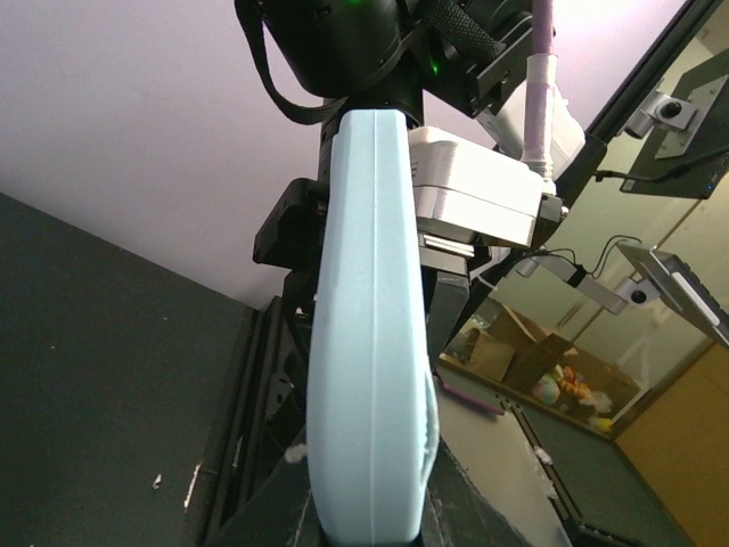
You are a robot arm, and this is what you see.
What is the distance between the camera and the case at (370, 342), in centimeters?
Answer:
5.6
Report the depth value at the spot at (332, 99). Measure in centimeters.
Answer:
22.4
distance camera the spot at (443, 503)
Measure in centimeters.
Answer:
6.0
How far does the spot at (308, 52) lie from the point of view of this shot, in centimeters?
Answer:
18.9
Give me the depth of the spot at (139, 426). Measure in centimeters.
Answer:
41.4
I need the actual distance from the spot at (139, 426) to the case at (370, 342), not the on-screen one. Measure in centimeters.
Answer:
43.7
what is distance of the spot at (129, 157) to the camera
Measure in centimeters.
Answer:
64.2
